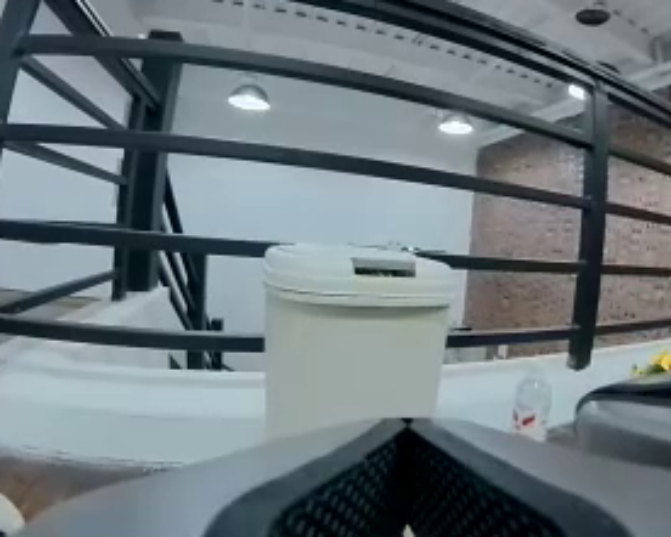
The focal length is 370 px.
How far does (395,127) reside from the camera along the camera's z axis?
15.290 ft

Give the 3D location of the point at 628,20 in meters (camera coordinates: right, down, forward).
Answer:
(2.828, -2.463, 2.444)

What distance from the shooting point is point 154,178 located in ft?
5.229

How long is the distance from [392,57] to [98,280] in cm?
410.1

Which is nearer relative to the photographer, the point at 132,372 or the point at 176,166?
the point at 132,372

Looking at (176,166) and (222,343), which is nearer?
(222,343)

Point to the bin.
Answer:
[356,343]

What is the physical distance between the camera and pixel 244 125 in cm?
435.8

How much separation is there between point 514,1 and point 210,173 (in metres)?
3.676

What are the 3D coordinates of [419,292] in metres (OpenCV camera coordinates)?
(0.085, 0.026, 0.367)

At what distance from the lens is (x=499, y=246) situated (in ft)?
15.294

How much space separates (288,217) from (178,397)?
12.376ft

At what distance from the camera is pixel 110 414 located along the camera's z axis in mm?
608

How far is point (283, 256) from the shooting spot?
386 mm

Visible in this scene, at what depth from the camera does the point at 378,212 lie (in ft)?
14.915

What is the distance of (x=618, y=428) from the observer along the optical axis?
0.088m

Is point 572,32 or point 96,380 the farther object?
point 572,32

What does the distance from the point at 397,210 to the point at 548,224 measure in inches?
75.04
